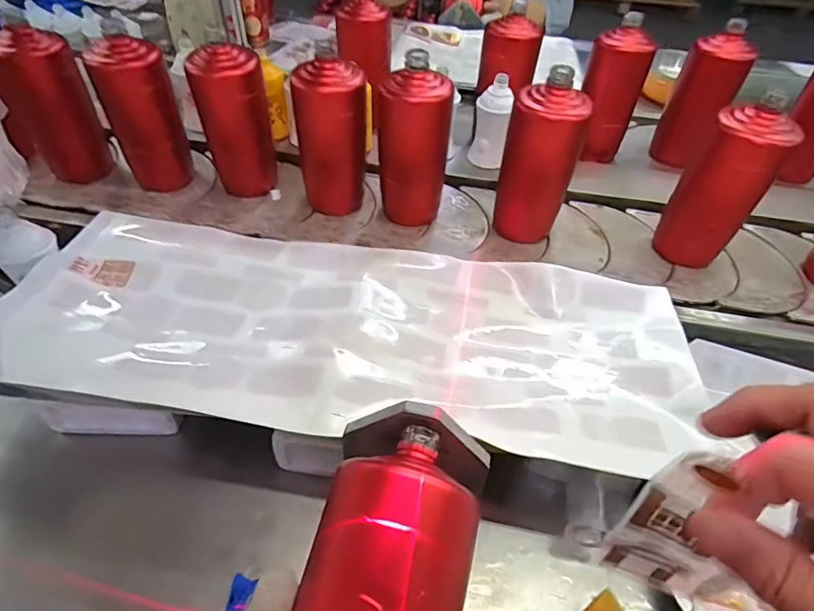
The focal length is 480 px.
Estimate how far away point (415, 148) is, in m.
0.542
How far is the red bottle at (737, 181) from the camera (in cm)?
54.6
